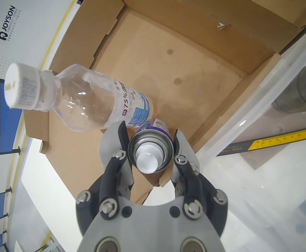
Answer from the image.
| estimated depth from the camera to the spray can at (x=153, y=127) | 115 mm |
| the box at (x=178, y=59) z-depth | 201 mm |
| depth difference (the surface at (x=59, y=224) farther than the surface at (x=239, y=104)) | 254 mm |
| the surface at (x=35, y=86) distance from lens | 68 mm |
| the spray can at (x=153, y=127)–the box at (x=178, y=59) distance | 159 mm |
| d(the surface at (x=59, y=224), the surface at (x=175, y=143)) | 538 mm |
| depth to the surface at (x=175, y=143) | 120 mm |
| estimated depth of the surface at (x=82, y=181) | 281 mm |
